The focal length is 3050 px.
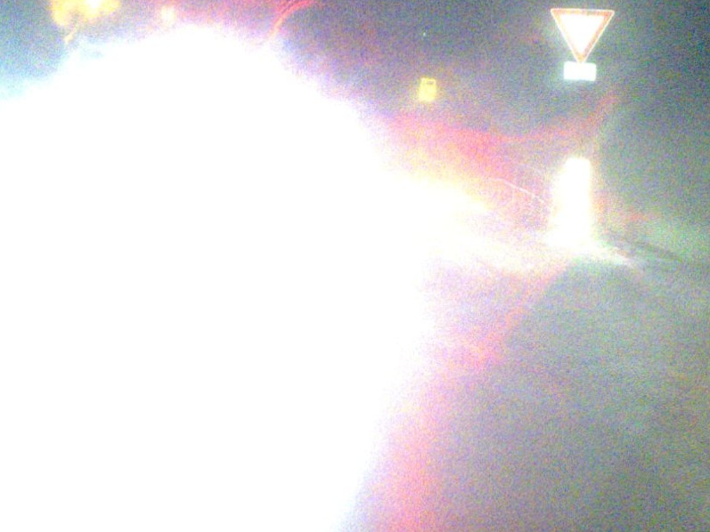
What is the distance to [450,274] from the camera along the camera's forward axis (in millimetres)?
25294

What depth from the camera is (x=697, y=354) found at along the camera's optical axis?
2162 cm

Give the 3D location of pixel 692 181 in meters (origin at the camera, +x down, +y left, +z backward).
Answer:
(-1.11, -4.46, -40.25)

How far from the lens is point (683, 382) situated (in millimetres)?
19260

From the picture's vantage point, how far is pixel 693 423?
53.3ft

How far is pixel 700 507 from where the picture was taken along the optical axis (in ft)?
44.2

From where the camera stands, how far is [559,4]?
40255 mm

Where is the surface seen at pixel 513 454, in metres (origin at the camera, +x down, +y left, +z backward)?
(0.95, -0.81, -15.53)

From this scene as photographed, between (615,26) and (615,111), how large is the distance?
44.2 inches

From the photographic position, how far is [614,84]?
4028cm

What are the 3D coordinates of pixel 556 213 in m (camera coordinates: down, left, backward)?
(-0.70, -2.66, -40.28)

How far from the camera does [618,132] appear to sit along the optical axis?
132 feet

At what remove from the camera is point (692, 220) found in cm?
4024
